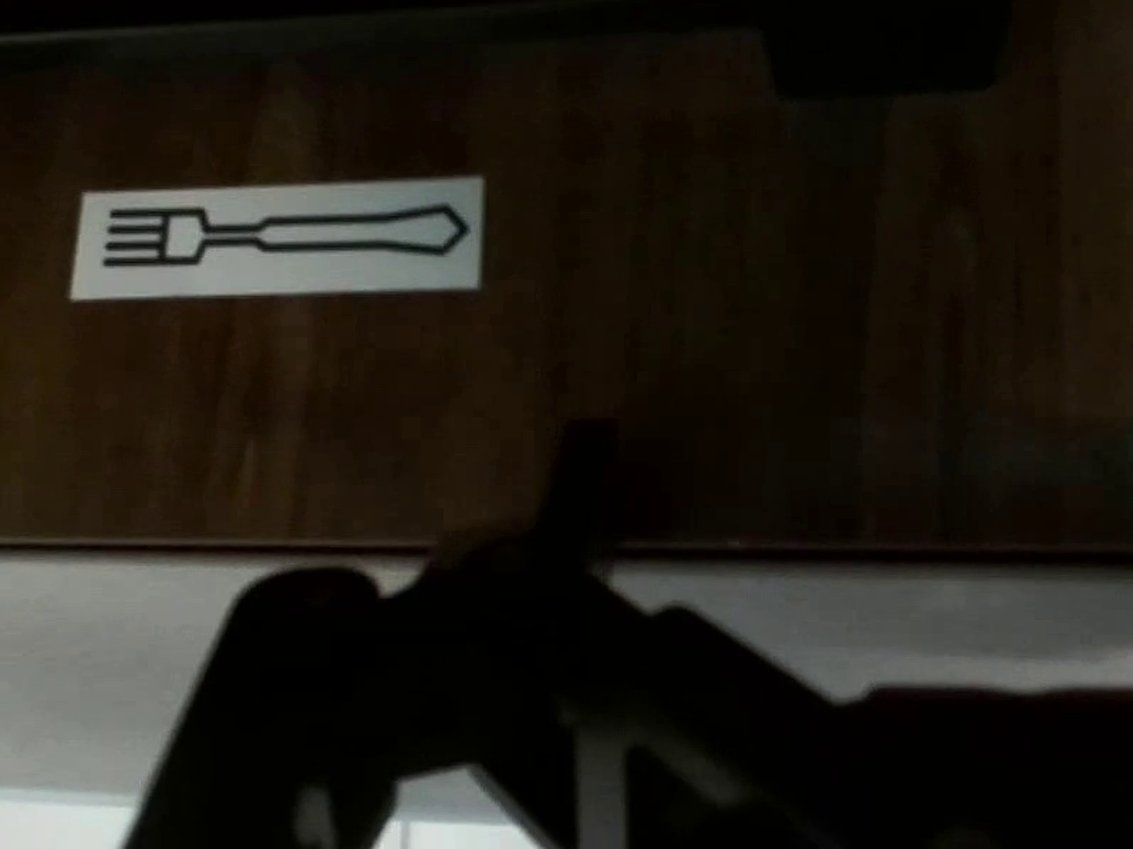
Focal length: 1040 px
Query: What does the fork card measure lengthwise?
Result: 2.8 inches
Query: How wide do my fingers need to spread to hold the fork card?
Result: 0.7 inches
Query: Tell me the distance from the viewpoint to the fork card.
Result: 6.7 inches
